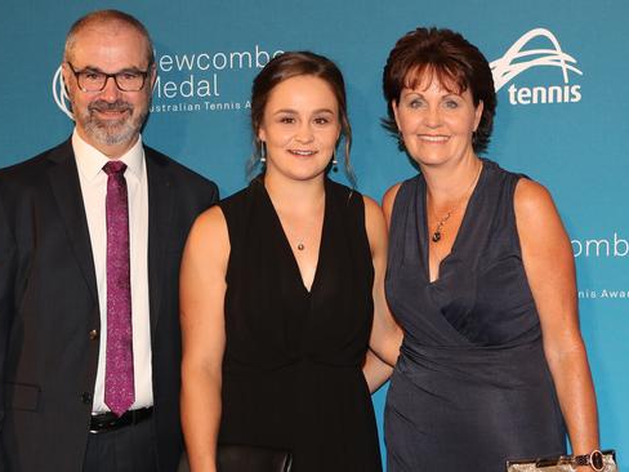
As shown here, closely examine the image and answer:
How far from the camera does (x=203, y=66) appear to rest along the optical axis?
319 cm

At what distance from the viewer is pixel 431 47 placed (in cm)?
243

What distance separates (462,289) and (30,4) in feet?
6.80

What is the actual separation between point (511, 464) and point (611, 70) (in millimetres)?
1418

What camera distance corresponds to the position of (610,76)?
2894mm

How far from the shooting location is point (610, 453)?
2.18 meters

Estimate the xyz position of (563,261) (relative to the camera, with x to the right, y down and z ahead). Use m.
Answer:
(0.68, 0.07, 2.32)

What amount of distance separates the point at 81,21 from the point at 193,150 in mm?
800

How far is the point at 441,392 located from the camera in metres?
2.42

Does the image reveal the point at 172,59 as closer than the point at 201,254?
No

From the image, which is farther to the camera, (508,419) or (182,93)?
(182,93)

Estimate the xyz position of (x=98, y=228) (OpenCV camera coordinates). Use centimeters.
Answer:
(-63, -2, 247)

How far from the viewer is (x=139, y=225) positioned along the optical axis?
2.54 m

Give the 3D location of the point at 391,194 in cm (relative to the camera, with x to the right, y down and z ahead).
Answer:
(25, -13, 274)

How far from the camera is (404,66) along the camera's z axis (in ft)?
8.04

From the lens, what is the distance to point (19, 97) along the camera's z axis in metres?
3.33

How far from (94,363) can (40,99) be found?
1350 mm

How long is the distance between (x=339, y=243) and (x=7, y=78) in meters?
1.64

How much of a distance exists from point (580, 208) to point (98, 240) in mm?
1619

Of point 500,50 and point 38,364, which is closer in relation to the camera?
point 38,364

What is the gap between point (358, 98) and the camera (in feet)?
10.1
